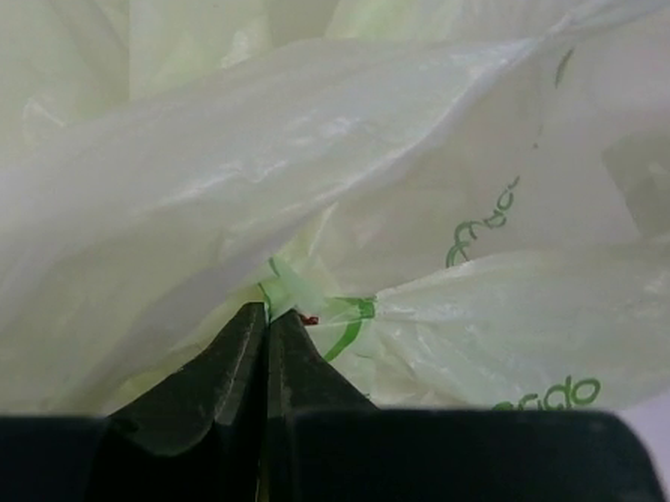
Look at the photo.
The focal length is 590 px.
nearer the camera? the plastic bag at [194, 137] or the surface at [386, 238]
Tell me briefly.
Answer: Should be the plastic bag at [194, 137].
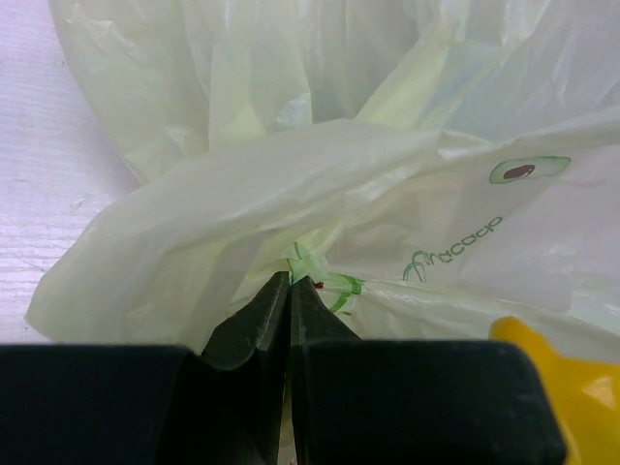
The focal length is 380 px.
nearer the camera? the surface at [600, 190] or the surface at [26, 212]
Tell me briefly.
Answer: Should be the surface at [26, 212].
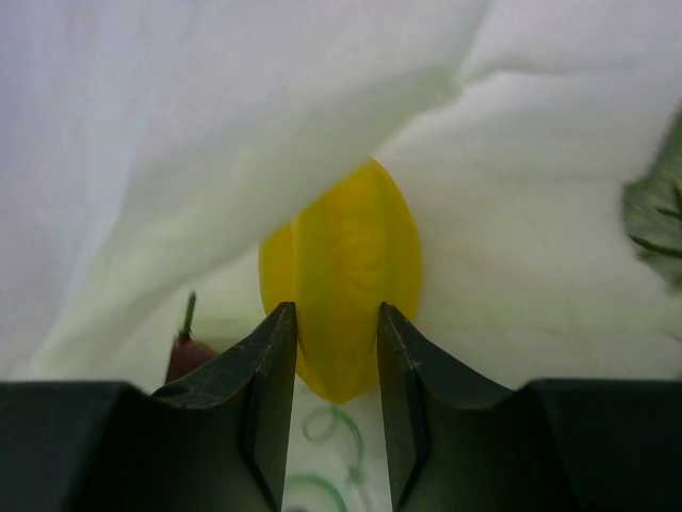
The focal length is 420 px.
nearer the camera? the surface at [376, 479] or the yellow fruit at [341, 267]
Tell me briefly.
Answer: Should be the yellow fruit at [341, 267].
